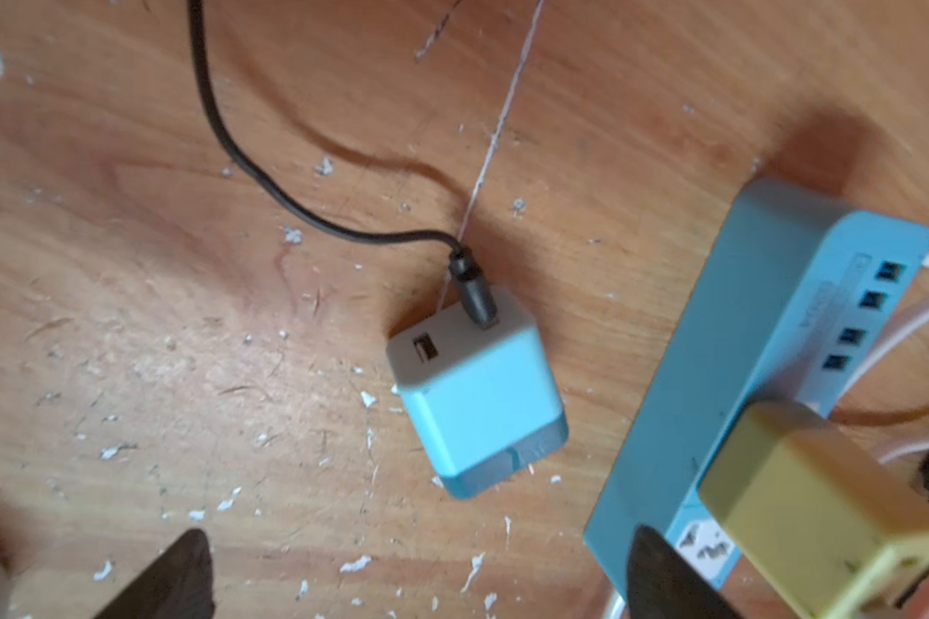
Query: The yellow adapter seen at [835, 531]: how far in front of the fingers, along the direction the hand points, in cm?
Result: 2.3
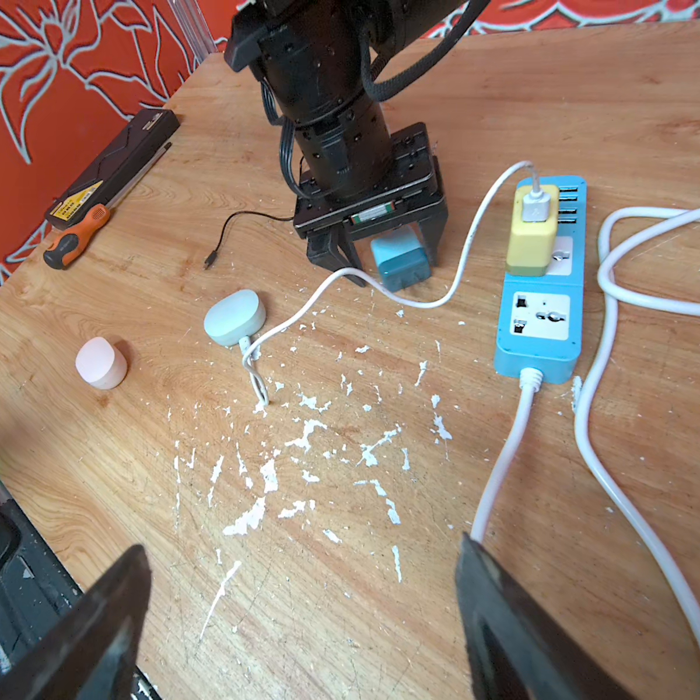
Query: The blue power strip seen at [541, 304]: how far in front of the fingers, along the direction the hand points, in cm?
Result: 19.4
